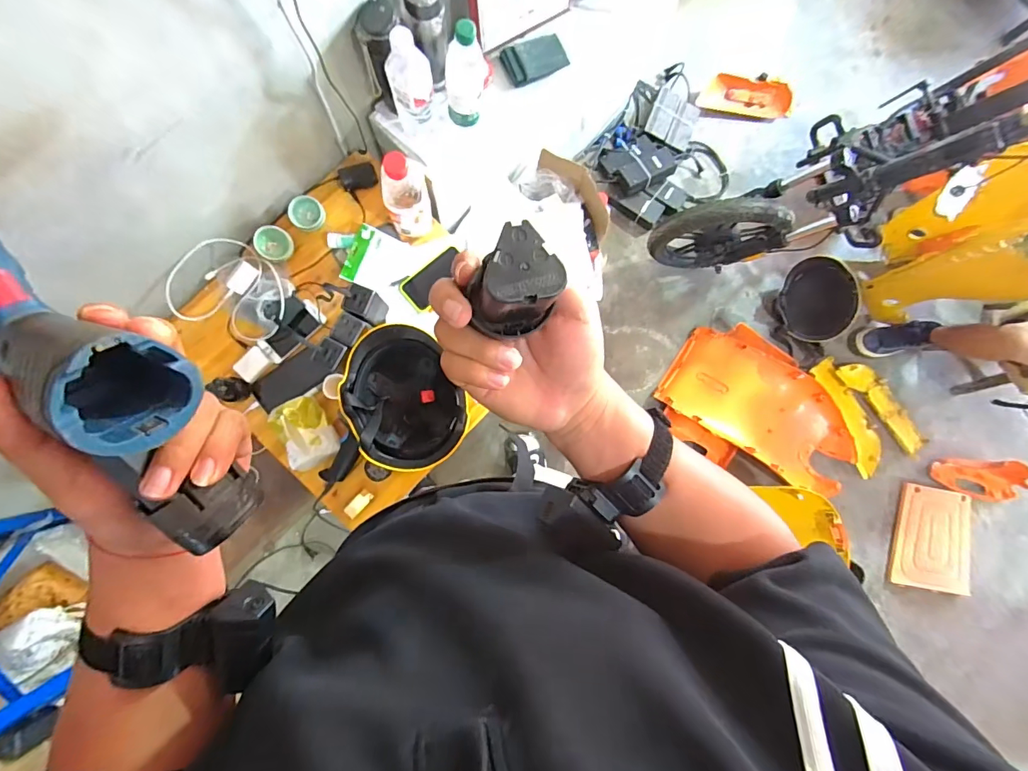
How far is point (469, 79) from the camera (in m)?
0.730
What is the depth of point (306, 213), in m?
0.862
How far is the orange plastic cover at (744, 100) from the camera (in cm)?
153.9
